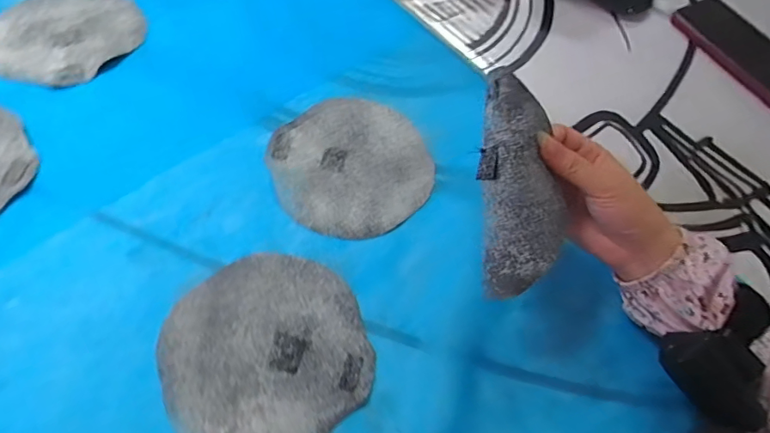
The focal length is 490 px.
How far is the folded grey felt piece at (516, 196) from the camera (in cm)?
33.1
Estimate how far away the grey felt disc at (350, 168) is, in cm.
45.3
